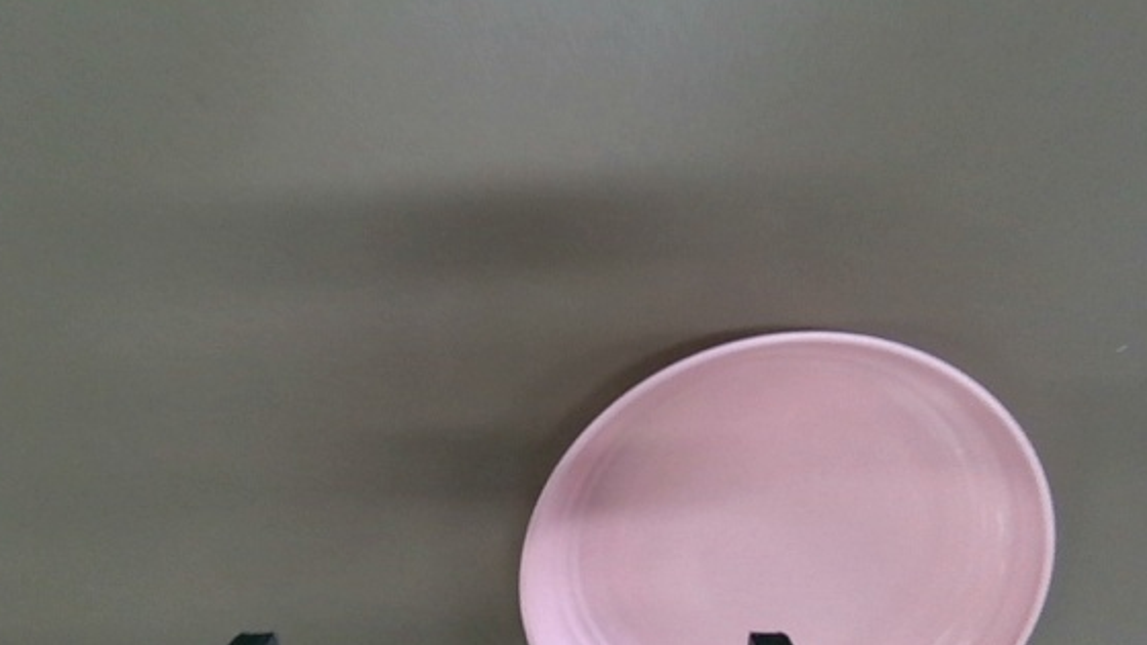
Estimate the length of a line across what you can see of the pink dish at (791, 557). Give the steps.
Physical span ≈ 19.9 cm
Edges: (525, 627), (1045, 480)
Apparent span = √((1045 - 525)² + (627 - 480)²) = 540 px
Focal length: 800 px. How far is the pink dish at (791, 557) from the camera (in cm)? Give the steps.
Distance = focal length × physical span / apparent span = 800 × 19.9 / 540 = 29.5 cm
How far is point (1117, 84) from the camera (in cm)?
26.1
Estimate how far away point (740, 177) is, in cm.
27.0
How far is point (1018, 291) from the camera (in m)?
0.284
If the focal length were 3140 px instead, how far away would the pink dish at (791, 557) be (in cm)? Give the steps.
Distance = focal length × physical span / apparent span = 3140 × 19.9 / 540 = 115.7 cm
